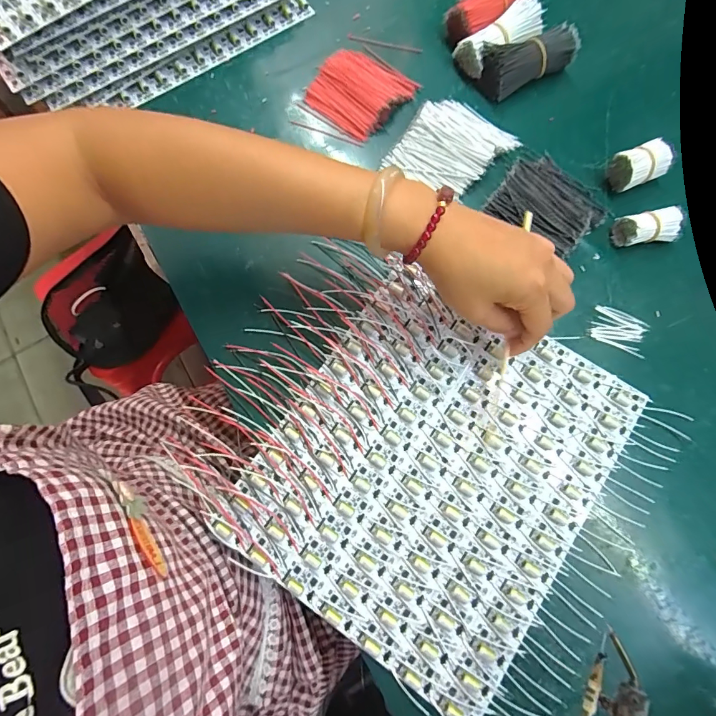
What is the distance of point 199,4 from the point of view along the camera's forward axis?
0.421 meters

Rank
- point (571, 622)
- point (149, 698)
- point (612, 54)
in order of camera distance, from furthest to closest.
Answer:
1. point (612, 54)
2. point (571, 622)
3. point (149, 698)

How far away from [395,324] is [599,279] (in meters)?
0.193

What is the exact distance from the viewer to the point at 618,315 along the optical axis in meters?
0.359

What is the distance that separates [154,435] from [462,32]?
53.7cm

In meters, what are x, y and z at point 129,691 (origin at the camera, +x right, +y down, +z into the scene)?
(-0.110, 0.161, 0.194)

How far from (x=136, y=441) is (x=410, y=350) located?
1.001ft

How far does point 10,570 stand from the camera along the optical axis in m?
0.177

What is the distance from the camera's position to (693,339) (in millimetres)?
350

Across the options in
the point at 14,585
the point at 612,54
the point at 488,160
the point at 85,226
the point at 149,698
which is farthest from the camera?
the point at 612,54

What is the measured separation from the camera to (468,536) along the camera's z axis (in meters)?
0.318

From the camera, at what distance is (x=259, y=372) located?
1.155 feet

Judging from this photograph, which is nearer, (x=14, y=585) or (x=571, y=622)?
(x=14, y=585)

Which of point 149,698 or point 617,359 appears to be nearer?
point 149,698

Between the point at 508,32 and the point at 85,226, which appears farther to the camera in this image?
the point at 508,32

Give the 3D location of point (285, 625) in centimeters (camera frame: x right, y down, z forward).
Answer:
(-6.8, 25.2, 38.0)

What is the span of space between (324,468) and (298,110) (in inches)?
14.53

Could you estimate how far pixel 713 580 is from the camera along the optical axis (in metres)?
0.307

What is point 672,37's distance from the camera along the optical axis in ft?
1.429

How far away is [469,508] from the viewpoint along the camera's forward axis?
12.72 inches

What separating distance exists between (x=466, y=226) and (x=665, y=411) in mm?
237

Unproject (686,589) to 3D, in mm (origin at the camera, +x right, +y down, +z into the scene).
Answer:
(250, 176, 307)

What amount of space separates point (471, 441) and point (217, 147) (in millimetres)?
286
